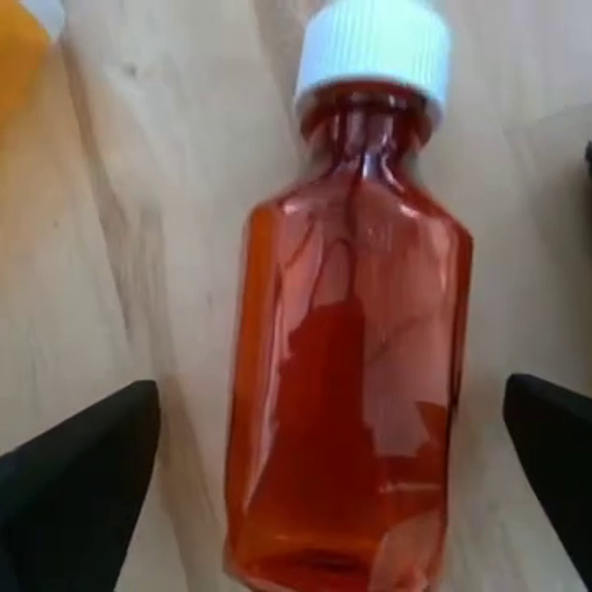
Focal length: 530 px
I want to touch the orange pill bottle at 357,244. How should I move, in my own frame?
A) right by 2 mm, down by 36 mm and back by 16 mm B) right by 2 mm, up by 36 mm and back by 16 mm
B)
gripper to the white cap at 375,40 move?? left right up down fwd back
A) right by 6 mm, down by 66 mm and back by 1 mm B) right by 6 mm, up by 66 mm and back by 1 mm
B)
